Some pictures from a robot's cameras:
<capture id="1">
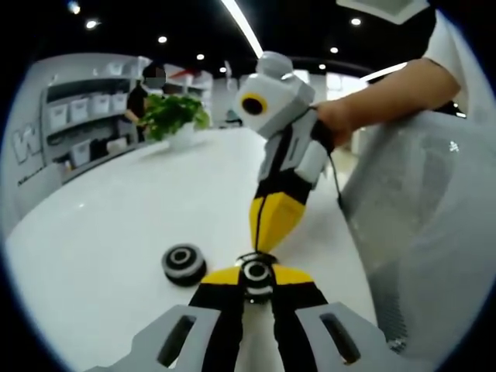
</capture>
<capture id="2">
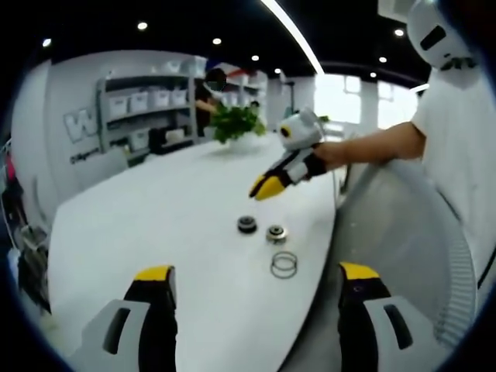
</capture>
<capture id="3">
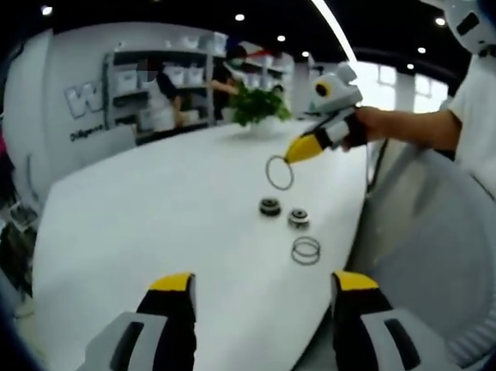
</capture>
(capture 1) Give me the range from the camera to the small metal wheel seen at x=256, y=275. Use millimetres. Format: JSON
{"estimate_mm": 121}
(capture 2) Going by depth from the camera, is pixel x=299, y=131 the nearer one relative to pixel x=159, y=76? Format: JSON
{"estimate": true}
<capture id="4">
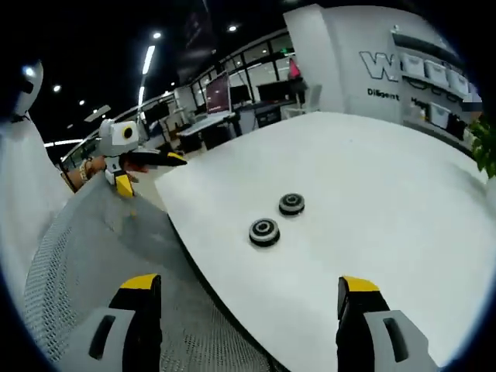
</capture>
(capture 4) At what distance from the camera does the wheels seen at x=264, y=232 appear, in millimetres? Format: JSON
{"estimate_mm": 307}
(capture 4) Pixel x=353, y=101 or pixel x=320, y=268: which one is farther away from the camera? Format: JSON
{"estimate": "pixel x=353, y=101"}
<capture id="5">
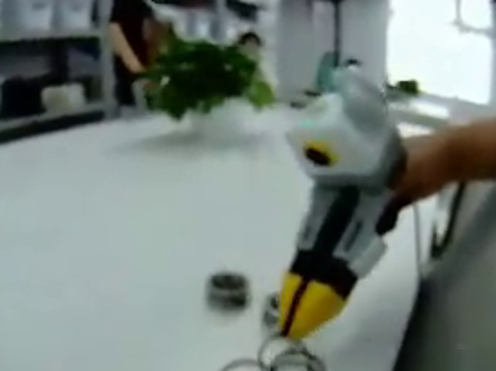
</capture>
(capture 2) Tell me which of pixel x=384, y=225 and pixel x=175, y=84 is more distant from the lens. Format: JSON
{"estimate": "pixel x=175, y=84"}
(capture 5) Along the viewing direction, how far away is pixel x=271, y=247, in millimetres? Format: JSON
{"estimate_mm": 473}
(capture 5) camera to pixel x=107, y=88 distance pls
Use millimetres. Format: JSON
{"estimate_mm": 2495}
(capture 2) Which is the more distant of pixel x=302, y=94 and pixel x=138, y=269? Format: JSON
{"estimate": "pixel x=302, y=94"}
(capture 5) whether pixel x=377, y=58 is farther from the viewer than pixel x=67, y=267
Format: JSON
{"estimate": true}
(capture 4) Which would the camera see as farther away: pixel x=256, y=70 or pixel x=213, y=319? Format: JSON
{"estimate": "pixel x=256, y=70"}
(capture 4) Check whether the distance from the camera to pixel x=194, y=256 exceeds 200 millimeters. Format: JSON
{"estimate": true}
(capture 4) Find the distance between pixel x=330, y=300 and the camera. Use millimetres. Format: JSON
{"estimate_mm": 176}
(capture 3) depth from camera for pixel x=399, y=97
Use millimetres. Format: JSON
{"estimate_mm": 3226}
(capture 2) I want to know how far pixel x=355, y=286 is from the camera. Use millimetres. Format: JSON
{"estimate_mm": 69}
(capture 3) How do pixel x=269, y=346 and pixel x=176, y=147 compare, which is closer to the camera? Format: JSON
{"estimate": "pixel x=269, y=346"}
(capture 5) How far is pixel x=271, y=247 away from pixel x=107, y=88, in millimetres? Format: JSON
{"estimate_mm": 2372}
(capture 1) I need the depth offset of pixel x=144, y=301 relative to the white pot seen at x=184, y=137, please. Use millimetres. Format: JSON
{"estimate_mm": -629}
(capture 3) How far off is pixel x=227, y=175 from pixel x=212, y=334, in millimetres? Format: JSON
{"estimate_mm": 429}
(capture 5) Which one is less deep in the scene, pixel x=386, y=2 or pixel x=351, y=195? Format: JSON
{"estimate": "pixel x=351, y=195"}
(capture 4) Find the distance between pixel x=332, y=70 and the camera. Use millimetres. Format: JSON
{"estimate_mm": 1637}
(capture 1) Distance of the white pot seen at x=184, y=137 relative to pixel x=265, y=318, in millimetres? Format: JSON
{"estimate_mm": 803}
